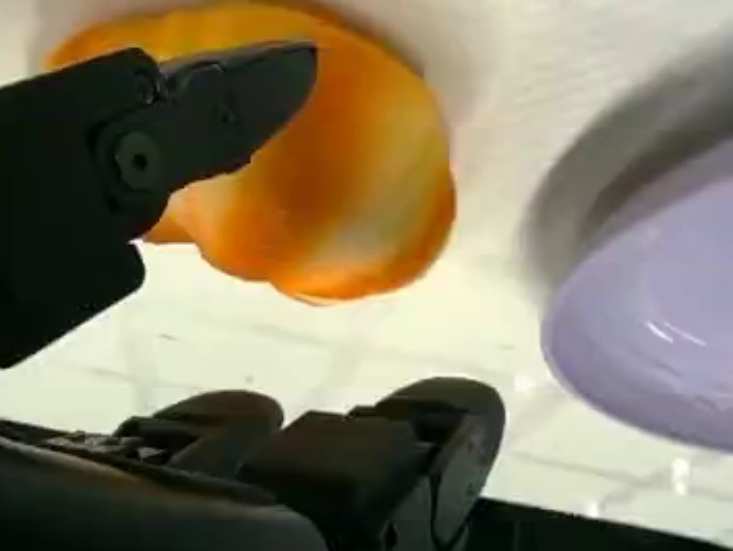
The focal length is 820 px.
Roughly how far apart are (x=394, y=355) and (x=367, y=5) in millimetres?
173

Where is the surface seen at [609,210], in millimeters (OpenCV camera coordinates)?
(64, -17, 218)

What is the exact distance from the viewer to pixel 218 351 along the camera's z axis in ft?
1.120

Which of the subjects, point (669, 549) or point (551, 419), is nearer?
point (551, 419)

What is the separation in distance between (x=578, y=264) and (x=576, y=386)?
73 mm

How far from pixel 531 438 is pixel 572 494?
93 mm

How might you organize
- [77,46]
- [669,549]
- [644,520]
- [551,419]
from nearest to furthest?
[77,46] → [551,419] → [644,520] → [669,549]

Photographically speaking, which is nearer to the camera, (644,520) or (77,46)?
(77,46)

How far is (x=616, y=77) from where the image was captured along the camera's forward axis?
0.585 feet

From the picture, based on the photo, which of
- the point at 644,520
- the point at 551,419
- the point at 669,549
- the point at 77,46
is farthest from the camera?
the point at 669,549

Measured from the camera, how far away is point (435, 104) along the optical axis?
184mm

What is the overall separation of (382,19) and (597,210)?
8.2cm

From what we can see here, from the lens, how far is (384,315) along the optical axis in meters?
0.290

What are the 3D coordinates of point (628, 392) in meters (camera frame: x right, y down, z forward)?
(0.086, 0.039, 0.268)

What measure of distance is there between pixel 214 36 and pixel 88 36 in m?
0.036

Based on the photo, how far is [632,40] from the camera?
0.555ft

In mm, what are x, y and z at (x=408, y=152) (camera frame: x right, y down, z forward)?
(9, -26, 176)

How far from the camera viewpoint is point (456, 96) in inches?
7.48

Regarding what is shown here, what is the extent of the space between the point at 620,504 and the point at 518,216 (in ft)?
0.930

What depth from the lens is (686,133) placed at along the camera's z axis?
7.46 inches

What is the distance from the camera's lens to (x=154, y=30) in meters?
0.179

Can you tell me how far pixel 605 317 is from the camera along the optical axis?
0.241 metres
